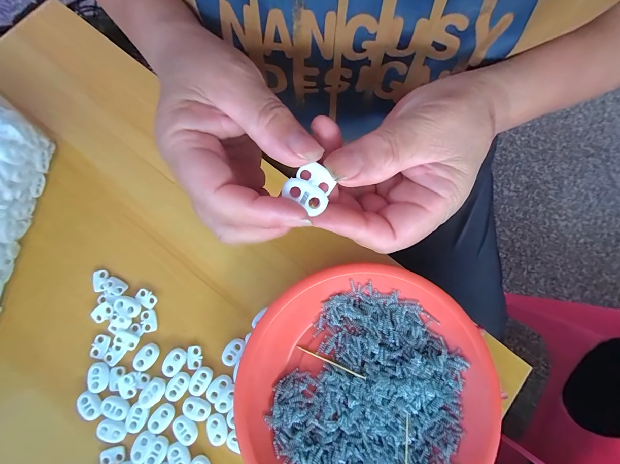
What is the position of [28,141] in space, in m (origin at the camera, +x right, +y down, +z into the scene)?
(-0.230, -0.074, 0.230)

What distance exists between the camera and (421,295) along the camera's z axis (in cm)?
23.0

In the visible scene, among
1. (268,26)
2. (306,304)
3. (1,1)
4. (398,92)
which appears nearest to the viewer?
(268,26)

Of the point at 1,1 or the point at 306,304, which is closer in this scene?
the point at 306,304

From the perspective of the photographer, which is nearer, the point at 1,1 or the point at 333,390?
the point at 333,390

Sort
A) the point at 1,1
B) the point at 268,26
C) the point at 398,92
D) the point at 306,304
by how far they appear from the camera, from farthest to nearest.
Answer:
the point at 1,1 → the point at 306,304 → the point at 398,92 → the point at 268,26

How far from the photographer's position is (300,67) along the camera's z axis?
19.7cm

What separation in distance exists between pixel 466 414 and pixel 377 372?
2.92 inches

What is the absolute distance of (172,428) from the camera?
8.78 inches

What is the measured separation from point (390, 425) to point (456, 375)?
0.214 ft

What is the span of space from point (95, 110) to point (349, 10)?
0.868 feet

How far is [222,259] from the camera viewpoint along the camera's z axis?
0.25m

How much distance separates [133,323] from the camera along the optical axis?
236 mm

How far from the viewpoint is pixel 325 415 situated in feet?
0.72

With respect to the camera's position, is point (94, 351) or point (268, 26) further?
point (94, 351)

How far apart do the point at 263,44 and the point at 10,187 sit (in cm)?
22.6

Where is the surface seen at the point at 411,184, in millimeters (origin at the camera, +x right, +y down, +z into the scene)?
(52, -25, 144)

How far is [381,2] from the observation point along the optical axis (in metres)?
0.16

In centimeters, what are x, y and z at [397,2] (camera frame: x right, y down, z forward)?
(4.9, -12.9, 15.7)

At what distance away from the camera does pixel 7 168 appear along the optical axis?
8.58 inches

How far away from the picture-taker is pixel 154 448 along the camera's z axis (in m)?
0.22

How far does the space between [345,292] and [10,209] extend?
279 millimetres

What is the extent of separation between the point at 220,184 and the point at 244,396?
16.9 centimetres
